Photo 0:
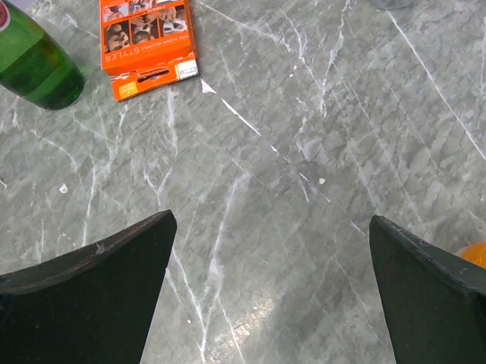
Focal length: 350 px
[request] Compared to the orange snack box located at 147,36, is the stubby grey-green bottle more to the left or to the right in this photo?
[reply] left
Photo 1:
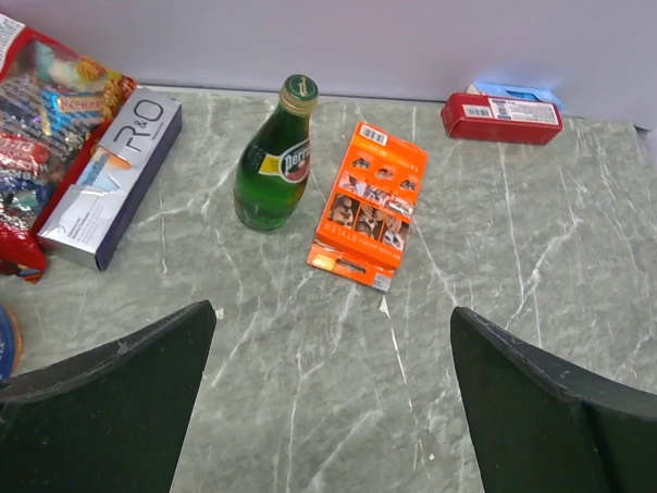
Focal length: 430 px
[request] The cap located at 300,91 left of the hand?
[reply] yes
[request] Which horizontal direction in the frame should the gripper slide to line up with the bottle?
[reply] left
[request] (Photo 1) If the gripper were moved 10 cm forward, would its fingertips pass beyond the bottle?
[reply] no
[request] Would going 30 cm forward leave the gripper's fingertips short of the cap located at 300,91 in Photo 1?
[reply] no
